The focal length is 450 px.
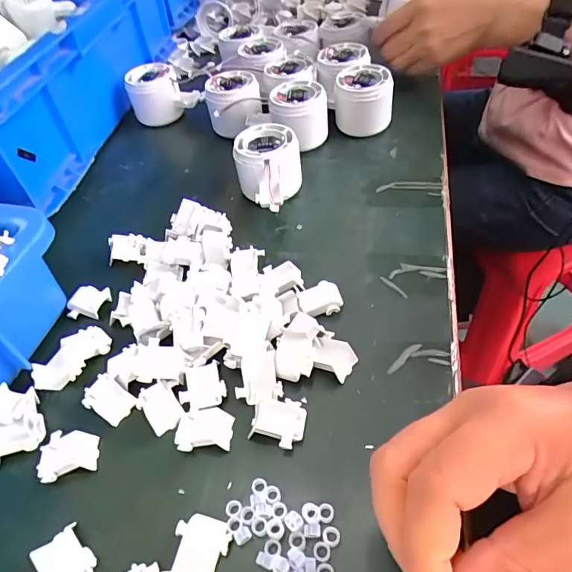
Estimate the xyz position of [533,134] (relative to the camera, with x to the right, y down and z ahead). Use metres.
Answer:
(0.352, -0.216, 0.645)

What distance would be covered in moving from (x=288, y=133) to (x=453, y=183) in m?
0.370

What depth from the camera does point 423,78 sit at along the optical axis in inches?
20.88

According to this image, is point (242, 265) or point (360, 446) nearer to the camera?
point (360, 446)

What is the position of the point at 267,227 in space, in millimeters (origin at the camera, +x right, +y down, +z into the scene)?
(-17, -51, 399)

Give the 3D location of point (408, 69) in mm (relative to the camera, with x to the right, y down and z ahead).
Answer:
(140, -247, 520)

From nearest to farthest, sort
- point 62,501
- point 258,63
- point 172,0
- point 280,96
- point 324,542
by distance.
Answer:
point 324,542 → point 62,501 → point 280,96 → point 258,63 → point 172,0

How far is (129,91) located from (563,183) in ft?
1.919

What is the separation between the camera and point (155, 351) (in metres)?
0.295

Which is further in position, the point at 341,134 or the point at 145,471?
the point at 341,134

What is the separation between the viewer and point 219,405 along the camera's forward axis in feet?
0.930

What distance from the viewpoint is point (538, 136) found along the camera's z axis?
0.638 m

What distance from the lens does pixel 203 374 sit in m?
0.295

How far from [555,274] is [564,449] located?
78.1cm

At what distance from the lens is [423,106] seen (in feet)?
1.823

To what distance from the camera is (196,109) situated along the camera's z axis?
528 millimetres

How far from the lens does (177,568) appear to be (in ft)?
0.735

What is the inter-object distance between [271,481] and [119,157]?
1.300 feet

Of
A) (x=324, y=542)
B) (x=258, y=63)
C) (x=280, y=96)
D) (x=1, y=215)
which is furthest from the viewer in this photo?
(x=258, y=63)

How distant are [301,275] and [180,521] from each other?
7.37 inches

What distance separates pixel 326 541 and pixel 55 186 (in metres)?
0.386

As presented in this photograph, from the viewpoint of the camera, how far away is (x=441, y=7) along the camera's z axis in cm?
45.5

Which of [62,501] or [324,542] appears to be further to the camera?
[62,501]
